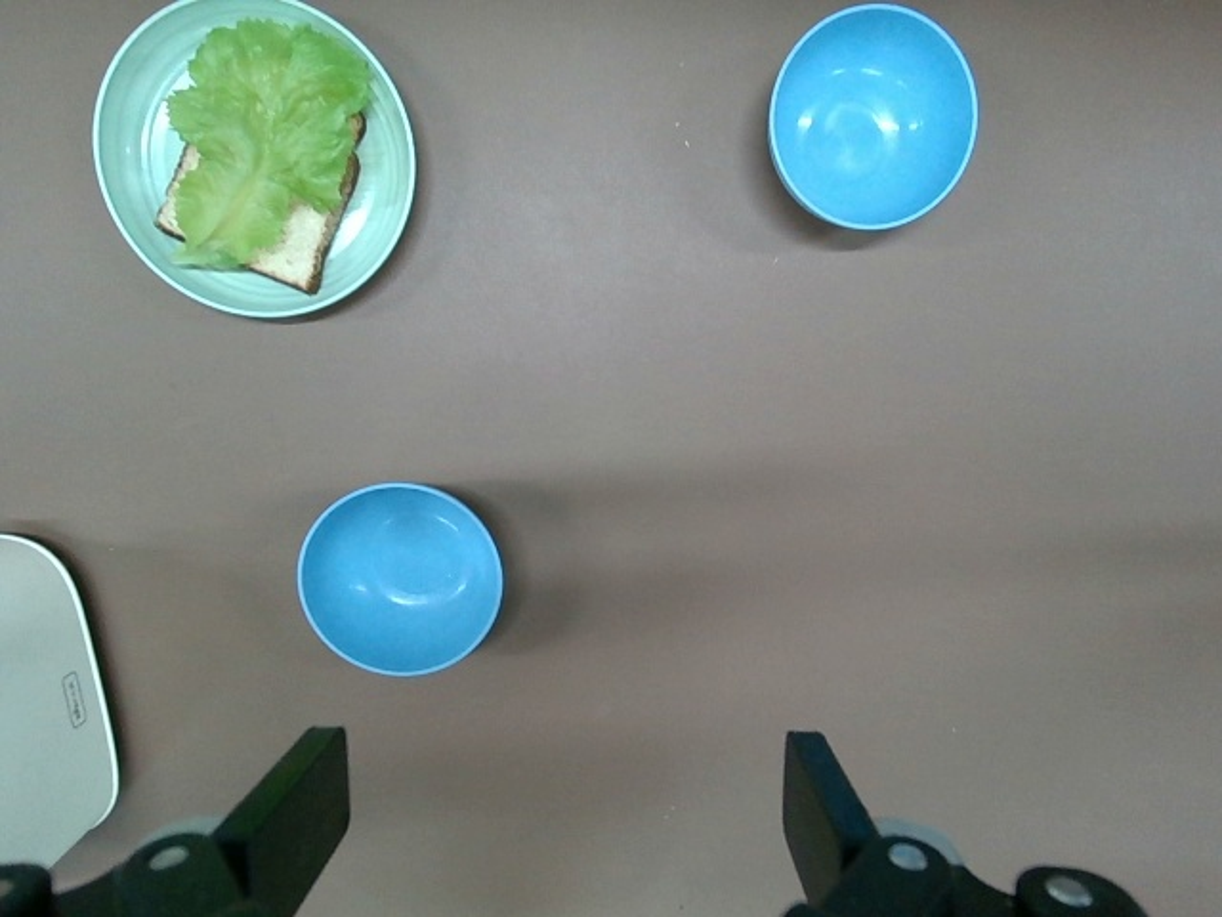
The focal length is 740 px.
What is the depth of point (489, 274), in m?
0.514
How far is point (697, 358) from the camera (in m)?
0.532
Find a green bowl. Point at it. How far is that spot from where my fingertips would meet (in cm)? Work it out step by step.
Where the fingertips would meet: pixel (570, 746), depth ≈ 16.4 cm
Green bowl: pixel (138, 148), depth ≈ 47.5 cm
Ahead = object depth - fingertip depth = 47.5 - 16.4 = 31.1 cm
Right of the fingertips ≈ -30.0 cm
Down from the fingertips ≈ -26.9 cm
Distance = √(ahead² + right² + down²) = √(31.1² + (-30.0)² + (-26.9)²) = 50.9 cm
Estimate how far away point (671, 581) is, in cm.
55.9
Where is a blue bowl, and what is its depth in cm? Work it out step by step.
Pixel: (875, 113)
Edges: (770, 117), (976, 117)
Size in pixels = 976 - 770 = 206 px
Actual size ≈ 13.1 cm
Depth = focal length × actual size / size in pixels = 740 × 13.1 / 206 = 47.1 cm
